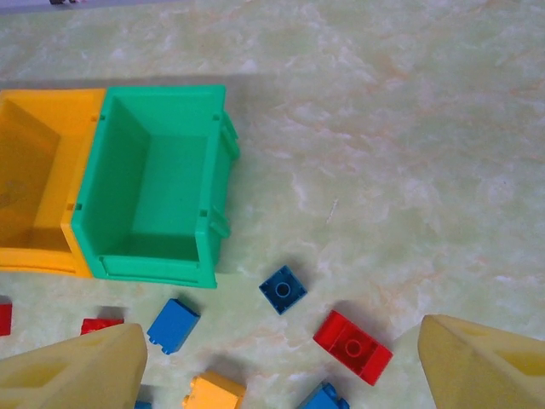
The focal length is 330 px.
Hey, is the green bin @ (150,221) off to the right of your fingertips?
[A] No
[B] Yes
A

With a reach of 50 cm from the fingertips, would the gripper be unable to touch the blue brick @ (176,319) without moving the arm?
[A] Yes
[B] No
B

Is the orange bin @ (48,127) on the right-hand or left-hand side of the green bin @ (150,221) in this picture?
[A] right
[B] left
B

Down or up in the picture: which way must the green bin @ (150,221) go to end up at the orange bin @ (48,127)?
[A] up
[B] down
A

